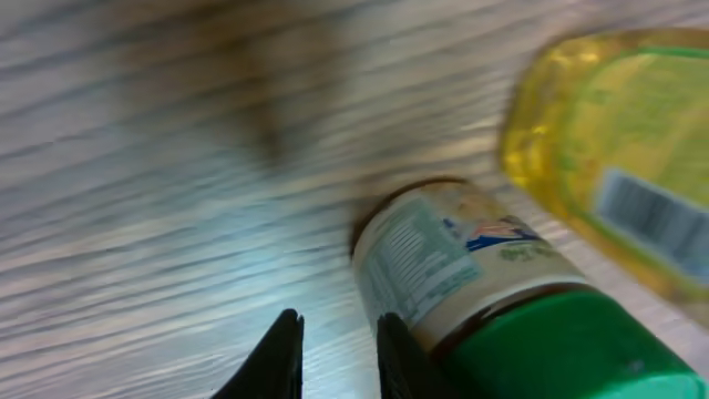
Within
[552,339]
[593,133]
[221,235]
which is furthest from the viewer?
[221,235]

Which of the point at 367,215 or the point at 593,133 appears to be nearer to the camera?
the point at 593,133

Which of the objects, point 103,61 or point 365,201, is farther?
point 365,201

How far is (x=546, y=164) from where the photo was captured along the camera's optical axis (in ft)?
0.384

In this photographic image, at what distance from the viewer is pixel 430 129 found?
12.6 centimetres

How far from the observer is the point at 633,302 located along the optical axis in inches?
8.96

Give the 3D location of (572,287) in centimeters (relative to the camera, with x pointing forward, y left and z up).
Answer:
(8.9, -5.5, -2.2)

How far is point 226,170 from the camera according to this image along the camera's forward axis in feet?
0.373

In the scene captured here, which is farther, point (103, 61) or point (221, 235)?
point (221, 235)

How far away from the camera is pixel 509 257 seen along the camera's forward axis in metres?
0.097

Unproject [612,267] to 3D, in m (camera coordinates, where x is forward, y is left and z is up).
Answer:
(0.201, -0.147, -0.039)

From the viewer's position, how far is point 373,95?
0.115 metres

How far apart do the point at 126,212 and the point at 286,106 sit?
0.060 meters

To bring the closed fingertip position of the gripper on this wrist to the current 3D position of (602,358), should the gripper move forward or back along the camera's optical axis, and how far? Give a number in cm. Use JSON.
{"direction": "back", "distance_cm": 2.1}

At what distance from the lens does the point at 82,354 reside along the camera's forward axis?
13.3 cm

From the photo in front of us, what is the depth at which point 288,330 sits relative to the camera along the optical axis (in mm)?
80

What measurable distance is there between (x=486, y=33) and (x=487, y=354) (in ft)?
0.312

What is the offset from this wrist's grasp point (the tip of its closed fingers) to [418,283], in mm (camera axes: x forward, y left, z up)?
(9, -19, 10)

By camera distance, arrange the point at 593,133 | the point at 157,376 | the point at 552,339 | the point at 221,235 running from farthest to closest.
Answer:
the point at 157,376, the point at 221,235, the point at 593,133, the point at 552,339

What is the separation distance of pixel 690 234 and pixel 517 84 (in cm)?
7.0

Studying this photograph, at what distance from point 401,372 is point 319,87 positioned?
0.081m

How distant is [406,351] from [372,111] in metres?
0.075

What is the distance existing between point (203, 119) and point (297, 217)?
1.80 inches

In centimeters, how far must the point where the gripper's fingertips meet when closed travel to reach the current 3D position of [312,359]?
8.8

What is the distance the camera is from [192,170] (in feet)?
0.363

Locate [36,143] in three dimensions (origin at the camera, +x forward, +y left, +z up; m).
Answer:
(0.096, 0.085, 0.015)

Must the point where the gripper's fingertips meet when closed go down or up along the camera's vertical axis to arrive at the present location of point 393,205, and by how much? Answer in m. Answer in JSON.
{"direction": "up", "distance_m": 0.032}
